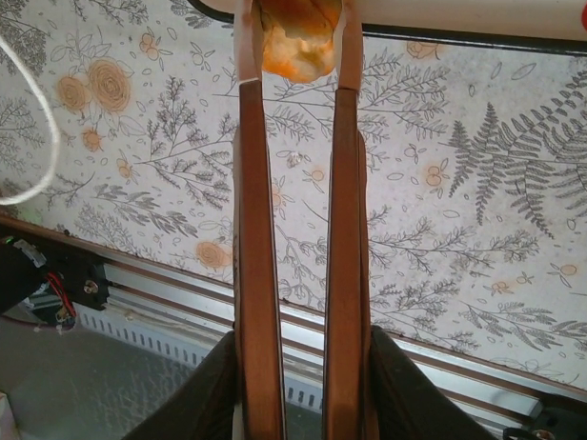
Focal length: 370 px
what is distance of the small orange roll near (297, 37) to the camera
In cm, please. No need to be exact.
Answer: 16
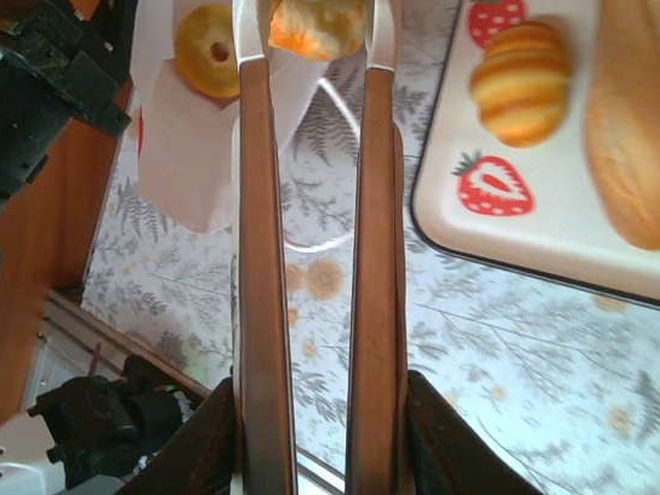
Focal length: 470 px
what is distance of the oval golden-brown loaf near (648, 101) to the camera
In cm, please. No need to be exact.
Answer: 28
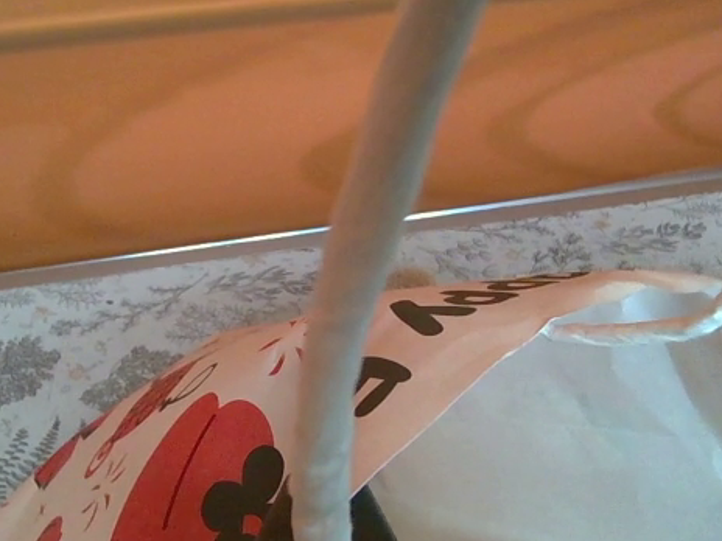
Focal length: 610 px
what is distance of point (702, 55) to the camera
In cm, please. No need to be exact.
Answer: 56
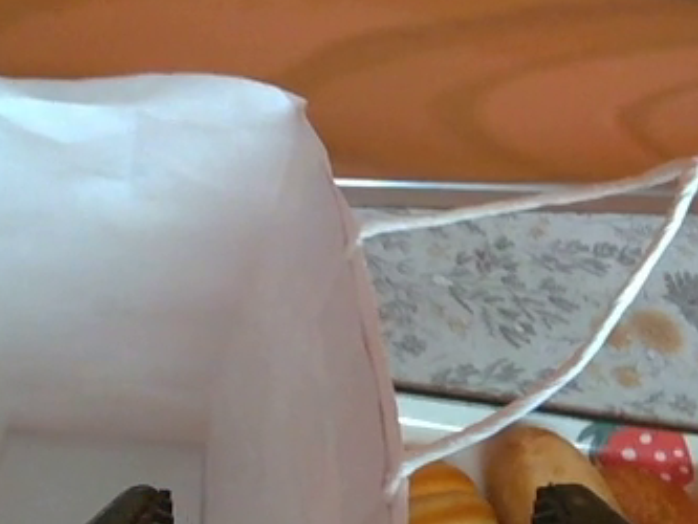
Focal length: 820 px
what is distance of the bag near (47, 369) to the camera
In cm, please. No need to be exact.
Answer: 41
